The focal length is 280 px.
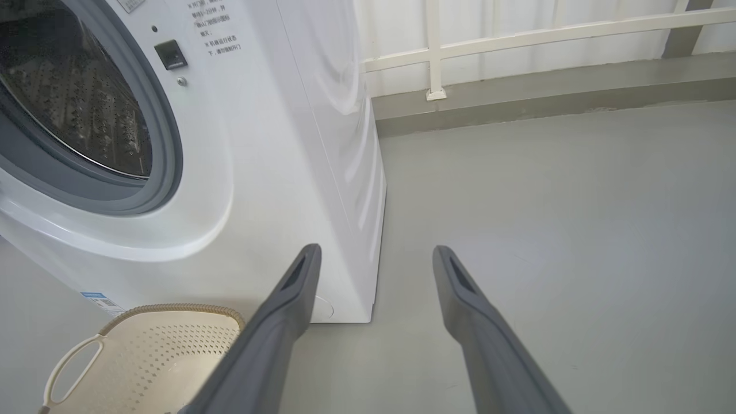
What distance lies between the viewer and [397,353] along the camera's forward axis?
0.445 metres

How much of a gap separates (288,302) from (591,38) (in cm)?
129.4

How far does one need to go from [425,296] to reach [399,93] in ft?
2.703

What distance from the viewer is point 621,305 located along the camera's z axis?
0.425m

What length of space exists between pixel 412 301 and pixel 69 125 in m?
0.638

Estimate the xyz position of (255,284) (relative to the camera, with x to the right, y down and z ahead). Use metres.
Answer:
(-0.169, 0.118, 0.424)

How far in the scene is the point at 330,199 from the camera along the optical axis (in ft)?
1.059

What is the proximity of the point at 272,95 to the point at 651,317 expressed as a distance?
1.927 ft

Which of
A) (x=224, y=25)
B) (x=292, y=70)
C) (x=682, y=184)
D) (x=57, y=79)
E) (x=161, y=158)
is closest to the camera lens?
(x=224, y=25)

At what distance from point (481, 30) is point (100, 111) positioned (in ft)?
3.351

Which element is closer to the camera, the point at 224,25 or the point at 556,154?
the point at 224,25

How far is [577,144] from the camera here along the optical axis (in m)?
0.767

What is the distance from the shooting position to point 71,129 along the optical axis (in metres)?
0.427

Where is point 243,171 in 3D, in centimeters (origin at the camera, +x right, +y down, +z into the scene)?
(-12.6, -3.5, 28.8)

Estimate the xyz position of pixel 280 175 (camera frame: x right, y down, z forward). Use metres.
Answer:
(-0.087, -0.031, 0.285)

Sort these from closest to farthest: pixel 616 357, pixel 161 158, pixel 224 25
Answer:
pixel 224 25 → pixel 161 158 → pixel 616 357

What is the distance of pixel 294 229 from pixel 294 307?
27.1 centimetres

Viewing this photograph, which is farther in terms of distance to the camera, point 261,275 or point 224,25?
point 261,275

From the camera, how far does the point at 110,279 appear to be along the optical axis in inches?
18.41

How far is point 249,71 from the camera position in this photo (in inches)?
8.68

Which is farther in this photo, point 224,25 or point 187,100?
point 187,100

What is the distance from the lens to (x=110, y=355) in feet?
1.419

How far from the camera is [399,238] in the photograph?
2.083 ft
